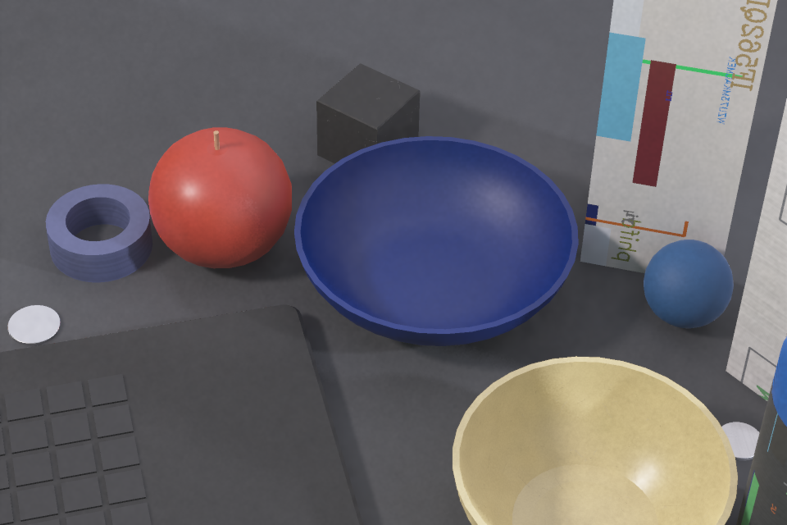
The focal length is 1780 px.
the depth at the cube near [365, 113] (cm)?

Around 91.8 centimetres.

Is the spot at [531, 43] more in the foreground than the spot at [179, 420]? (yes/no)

No.

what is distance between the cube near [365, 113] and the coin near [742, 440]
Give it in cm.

About 25.6 centimetres.

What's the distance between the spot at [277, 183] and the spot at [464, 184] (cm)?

They're about 10.6 centimetres apart.

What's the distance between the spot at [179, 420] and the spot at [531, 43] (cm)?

Just about 34.3 centimetres.

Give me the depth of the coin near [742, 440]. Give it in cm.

Around 81.7 centimetres.

